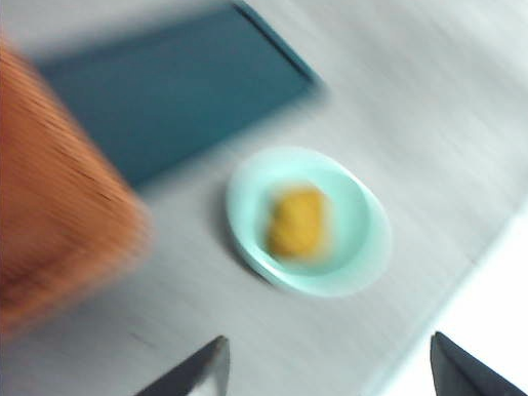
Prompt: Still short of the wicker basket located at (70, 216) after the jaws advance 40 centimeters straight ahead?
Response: no

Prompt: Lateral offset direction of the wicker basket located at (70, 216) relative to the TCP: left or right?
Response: left

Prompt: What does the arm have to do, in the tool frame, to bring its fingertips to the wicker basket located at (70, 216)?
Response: left 18.4 centimeters, down 3.2 centimeters, forward 20.6 centimeters

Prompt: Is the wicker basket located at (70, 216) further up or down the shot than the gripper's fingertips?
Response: up

